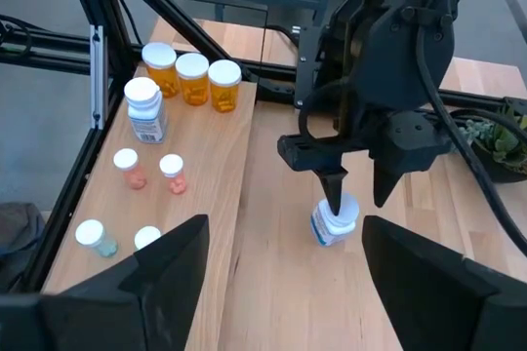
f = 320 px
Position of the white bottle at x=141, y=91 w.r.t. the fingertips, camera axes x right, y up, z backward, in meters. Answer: (-0.145, 0.115, -0.266)
